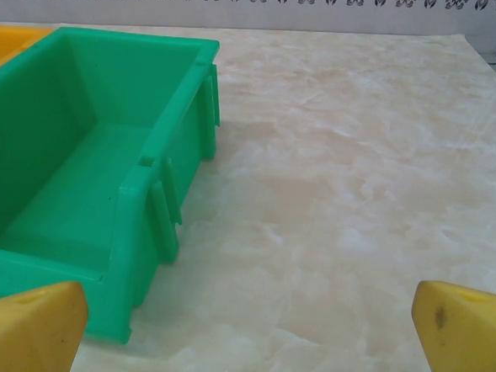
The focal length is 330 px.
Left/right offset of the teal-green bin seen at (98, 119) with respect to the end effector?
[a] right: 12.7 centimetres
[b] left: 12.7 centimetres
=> [b]
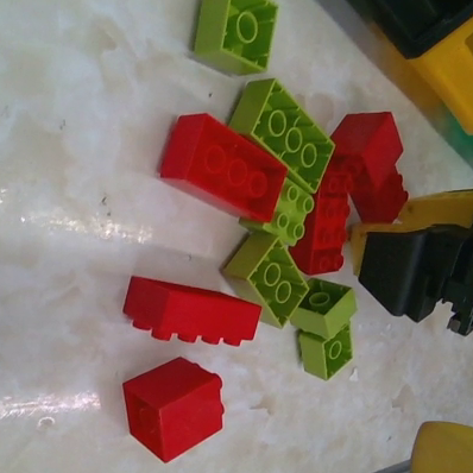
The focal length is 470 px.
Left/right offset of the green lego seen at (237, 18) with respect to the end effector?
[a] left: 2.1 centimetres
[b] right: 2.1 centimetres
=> [b]
